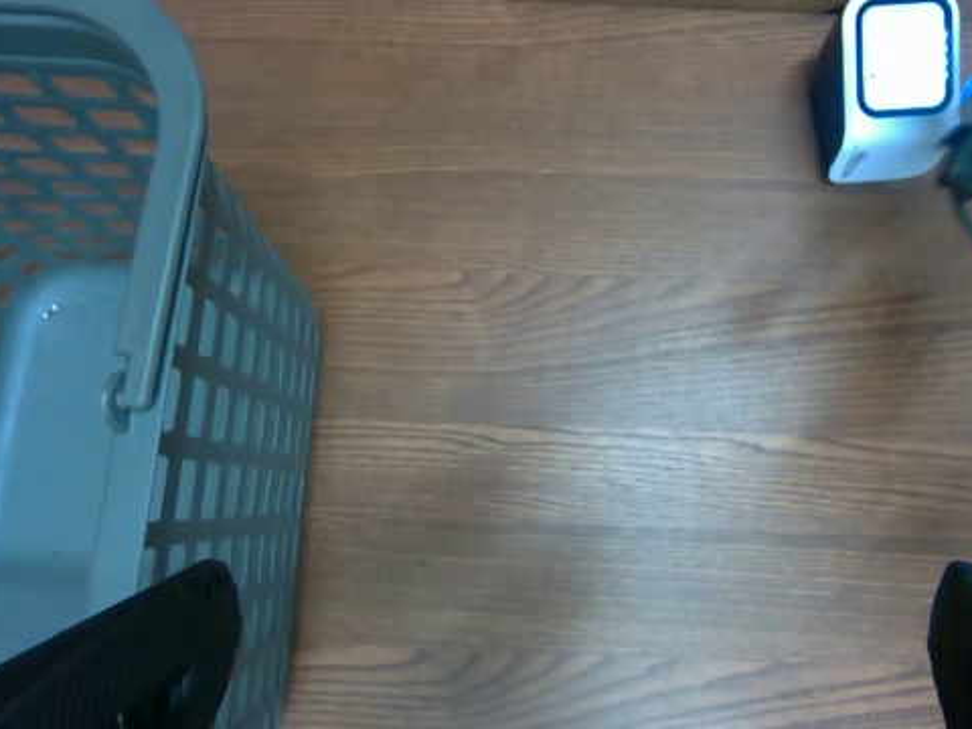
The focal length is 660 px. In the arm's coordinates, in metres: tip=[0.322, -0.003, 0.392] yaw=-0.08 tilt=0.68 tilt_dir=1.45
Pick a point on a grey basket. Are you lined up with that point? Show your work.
Grey basket: at (122, 325)
Going straight down, the gripper lands at: (553, 532)
Gap right in the picture: about -0.149 m
Gap up in the picture: about 0.072 m
Picture right, in the arm's axes = (cos(yaw), sin(yaw)) = (cos(-0.08), sin(-0.08)) = (0.997, -0.080)
Picture up, in the arm's axes = (-sin(yaw), cos(yaw)) = (0.080, 0.997)
Move = gap right * picture right + gap up * picture up = -0.149 * (0.997, -0.080) + 0.072 * (0.080, 0.997) = (-0.143, 0.084) m
Target = tip + move = (0.322, -0.003) + (-0.143, 0.084) = (0.179, 0.081) m
Distance to move = sqrt((-0.143)^2 + 0.084^2) = 0.166 m
Lined up (within 0.02 m)? 0.166 >= 0.02, so no
